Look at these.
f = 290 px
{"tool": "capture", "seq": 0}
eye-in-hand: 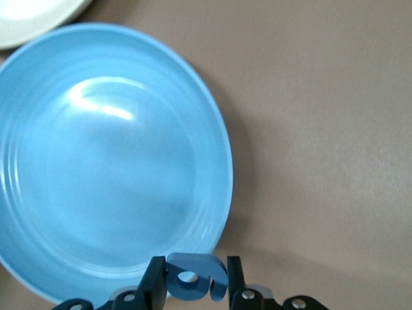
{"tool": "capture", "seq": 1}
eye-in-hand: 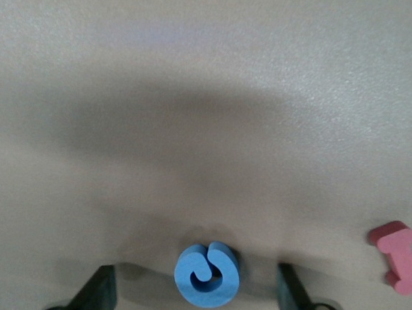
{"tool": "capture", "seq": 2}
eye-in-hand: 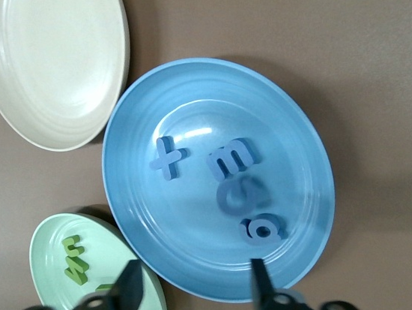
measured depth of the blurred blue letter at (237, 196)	230 mm
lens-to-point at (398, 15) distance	166 mm
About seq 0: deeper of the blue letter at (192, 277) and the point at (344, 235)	the point at (344, 235)
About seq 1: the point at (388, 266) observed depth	136 mm
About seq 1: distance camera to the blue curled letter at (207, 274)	140 mm
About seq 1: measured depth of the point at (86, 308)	116 mm
